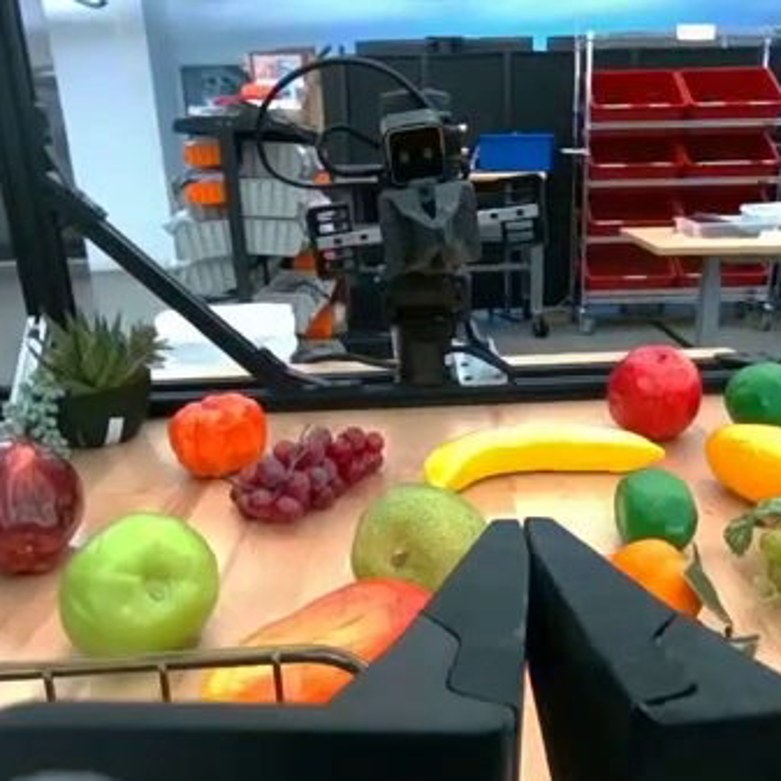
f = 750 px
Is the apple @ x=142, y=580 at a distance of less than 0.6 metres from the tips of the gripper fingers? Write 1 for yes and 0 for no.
1
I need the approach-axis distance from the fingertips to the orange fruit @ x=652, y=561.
~0.235 metres
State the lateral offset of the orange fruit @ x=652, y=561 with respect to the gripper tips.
right: 0.094 metres
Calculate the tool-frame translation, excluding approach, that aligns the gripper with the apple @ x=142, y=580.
left: 0.157 metres / down: 0.144 metres
